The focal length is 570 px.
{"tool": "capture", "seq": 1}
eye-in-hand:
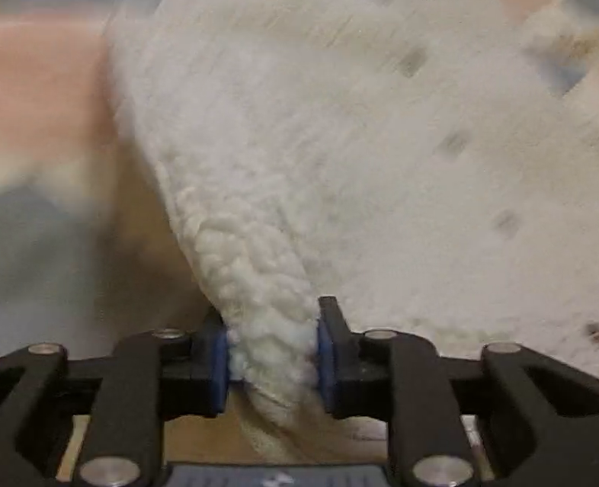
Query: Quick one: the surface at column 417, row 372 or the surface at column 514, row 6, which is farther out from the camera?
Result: surface at column 514, row 6
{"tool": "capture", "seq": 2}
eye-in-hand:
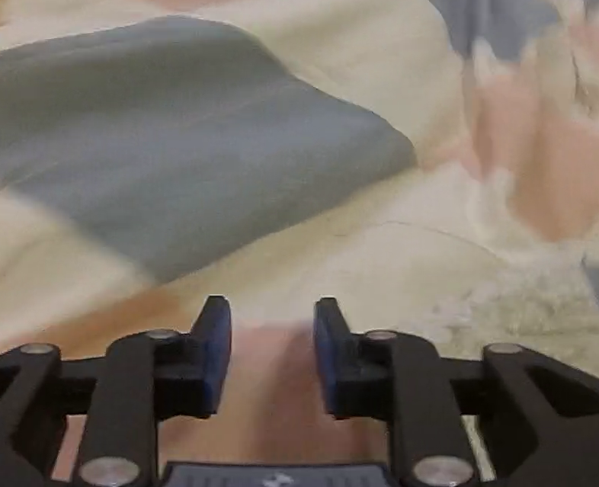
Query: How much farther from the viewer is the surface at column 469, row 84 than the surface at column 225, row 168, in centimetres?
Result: 8.5
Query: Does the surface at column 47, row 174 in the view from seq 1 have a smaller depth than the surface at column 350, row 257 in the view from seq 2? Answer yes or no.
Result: no
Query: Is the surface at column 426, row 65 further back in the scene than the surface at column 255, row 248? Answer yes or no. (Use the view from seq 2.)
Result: yes
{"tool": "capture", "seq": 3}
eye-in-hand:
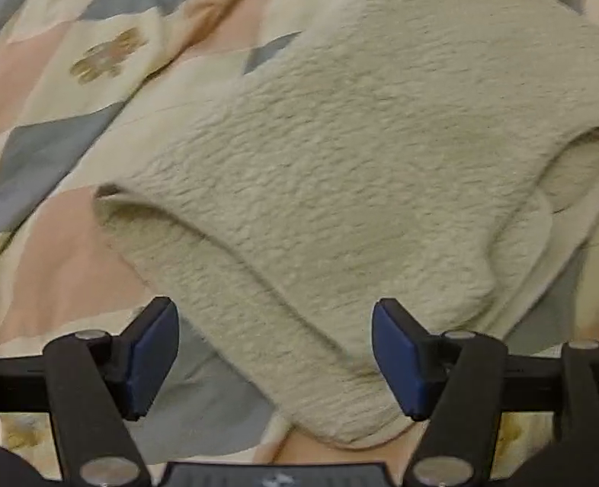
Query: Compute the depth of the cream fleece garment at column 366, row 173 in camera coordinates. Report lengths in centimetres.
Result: 42.5
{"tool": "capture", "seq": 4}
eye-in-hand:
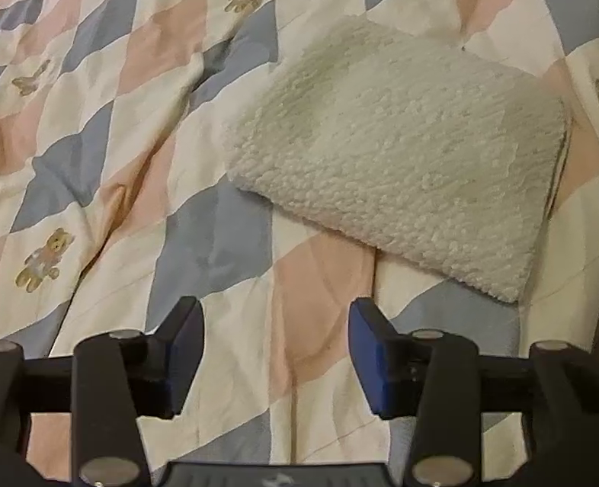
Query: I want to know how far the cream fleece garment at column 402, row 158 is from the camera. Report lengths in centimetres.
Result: 47.0
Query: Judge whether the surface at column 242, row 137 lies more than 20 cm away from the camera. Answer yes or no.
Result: yes
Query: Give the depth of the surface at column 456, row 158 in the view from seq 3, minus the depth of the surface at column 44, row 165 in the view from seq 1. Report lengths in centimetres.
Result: 13.0
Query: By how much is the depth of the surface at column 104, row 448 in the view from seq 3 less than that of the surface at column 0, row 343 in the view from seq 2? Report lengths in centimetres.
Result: 8.6
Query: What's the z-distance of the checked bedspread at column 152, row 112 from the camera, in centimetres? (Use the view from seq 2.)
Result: 21.8
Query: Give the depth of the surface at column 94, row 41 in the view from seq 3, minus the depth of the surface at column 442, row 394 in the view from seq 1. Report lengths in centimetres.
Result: 44.9
